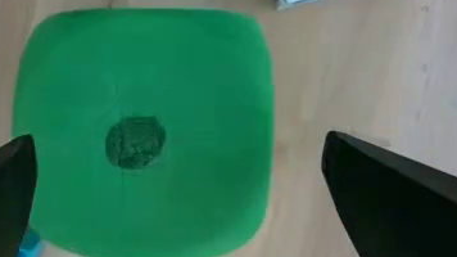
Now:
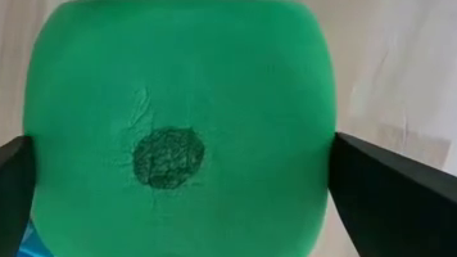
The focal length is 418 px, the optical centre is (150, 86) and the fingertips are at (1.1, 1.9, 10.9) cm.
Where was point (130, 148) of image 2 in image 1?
[102, 134]
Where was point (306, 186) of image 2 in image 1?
[253, 166]
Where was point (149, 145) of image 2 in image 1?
[119, 131]
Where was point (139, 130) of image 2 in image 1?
[110, 118]
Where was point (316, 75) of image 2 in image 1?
[259, 71]
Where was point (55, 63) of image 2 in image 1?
[40, 65]
